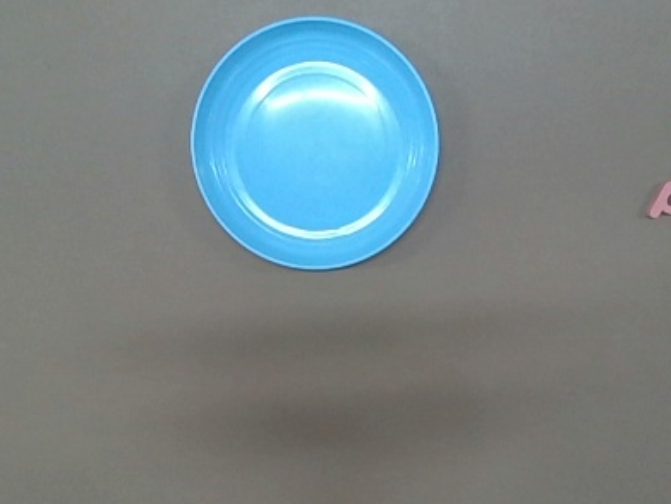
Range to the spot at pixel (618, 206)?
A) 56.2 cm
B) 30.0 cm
A)
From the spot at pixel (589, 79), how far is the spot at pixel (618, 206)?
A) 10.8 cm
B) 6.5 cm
A)
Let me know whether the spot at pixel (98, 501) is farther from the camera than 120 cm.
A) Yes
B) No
B)
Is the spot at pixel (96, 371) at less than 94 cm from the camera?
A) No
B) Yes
B)
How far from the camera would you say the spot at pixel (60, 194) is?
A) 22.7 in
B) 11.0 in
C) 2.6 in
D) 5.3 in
A)
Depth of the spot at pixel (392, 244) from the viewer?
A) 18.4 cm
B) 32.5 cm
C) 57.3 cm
C)
